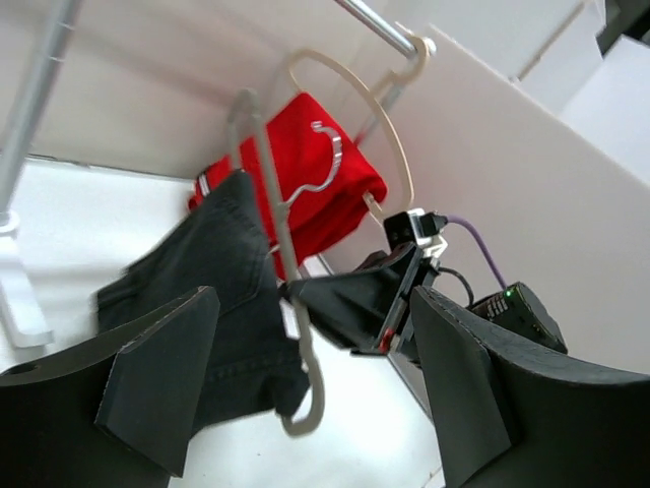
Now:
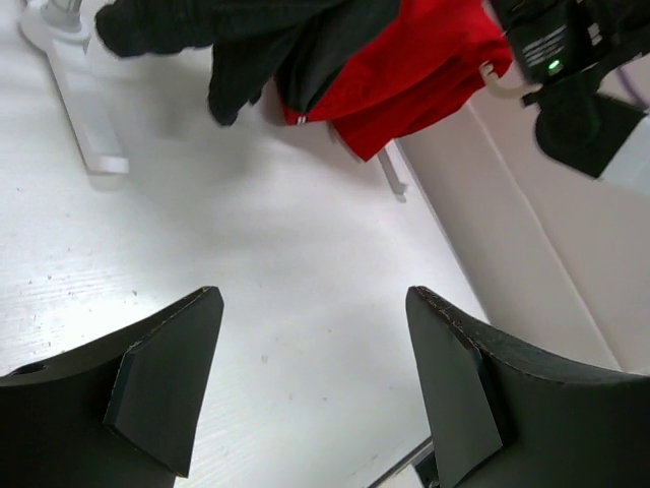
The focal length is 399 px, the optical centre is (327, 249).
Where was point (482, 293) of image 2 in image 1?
[417, 381]
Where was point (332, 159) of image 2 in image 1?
hidden
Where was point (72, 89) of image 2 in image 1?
[0, 278]
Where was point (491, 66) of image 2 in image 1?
[371, 195]
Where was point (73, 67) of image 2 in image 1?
[2, 257]
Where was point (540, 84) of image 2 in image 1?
moved
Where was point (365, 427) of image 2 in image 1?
out of view
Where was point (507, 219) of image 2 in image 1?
hidden
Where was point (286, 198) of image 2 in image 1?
hidden
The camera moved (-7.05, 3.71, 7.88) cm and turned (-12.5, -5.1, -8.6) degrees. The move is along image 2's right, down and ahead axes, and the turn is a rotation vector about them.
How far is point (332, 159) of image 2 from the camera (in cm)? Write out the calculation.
In image 1: hidden, so can't triangulate
Depth ≈ 64.5 cm
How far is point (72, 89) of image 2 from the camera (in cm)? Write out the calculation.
In image 1: (0, 278)
Lens distortion: small
Corrected for the turn = (0, 278) rotated by (12.5, 5.1, 8.6) degrees = (55, 147)
Disparity in y = 147 - 89 = 58 px
Pixels from centre = 147 - 249 = -102 px
Depth = (focal length · move down - pixels from centre · move ahead) / disparity = (399 · 3.71 - (-102) · 7.88) / 58 = (1480.29 - (-803.76)) / 58 = 2284.05 / 58 = 39.4 cm
